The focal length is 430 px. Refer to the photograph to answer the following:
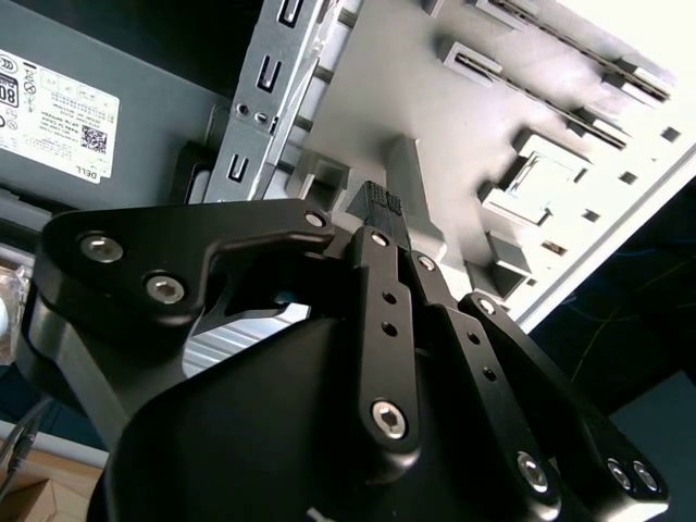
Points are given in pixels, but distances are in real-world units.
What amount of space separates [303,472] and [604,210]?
38.0cm

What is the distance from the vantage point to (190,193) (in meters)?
0.18

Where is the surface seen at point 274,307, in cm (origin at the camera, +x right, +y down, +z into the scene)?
(-1.9, 1.3, 11.2)

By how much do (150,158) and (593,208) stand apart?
0.34 metres

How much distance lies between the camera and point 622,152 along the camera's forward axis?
1.083ft

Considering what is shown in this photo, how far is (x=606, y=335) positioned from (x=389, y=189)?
1.53 m

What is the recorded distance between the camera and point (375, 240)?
125 millimetres

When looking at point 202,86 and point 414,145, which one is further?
point 414,145

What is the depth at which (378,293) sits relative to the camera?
3.82 inches

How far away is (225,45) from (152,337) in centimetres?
19.1

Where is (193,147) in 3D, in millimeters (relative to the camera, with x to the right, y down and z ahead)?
(-62, -45, 172)

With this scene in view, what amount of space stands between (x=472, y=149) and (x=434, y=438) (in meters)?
0.29

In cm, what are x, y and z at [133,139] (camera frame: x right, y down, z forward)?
(-8.8, -4.9, 17.6)

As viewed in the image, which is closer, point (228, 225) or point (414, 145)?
point (228, 225)

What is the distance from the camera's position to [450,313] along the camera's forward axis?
0.10m

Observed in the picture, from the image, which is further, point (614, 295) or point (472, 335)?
point (614, 295)

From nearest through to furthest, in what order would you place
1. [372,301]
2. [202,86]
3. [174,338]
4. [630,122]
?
[174,338]
[372,301]
[202,86]
[630,122]

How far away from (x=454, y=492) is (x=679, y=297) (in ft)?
5.63

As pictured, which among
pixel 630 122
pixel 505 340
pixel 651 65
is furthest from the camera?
pixel 630 122

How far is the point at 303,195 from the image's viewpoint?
0.32 metres

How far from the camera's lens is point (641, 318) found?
1.43 metres

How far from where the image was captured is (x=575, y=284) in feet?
1.32

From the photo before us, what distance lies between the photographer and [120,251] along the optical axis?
0.250 feet
